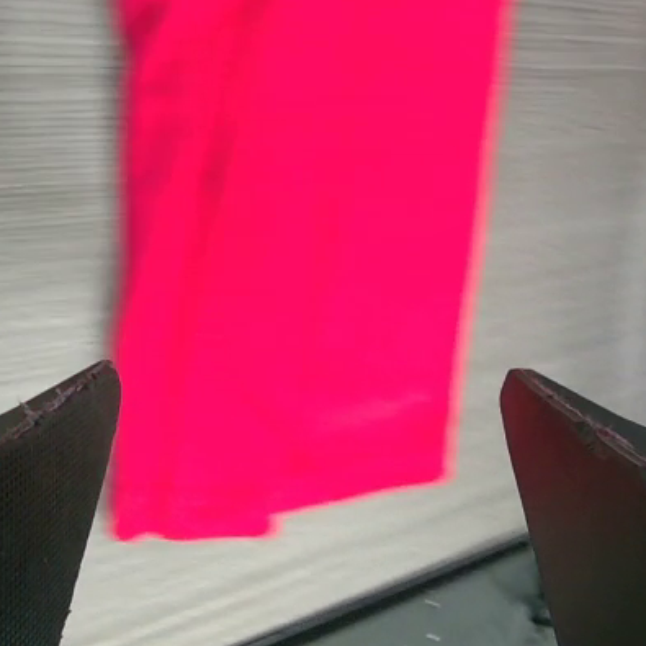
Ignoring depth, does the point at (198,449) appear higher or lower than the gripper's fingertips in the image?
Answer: lower
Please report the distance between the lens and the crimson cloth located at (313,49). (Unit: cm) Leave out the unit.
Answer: 25.2
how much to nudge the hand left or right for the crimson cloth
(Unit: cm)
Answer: 0.2 left
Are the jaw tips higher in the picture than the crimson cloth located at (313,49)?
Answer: no
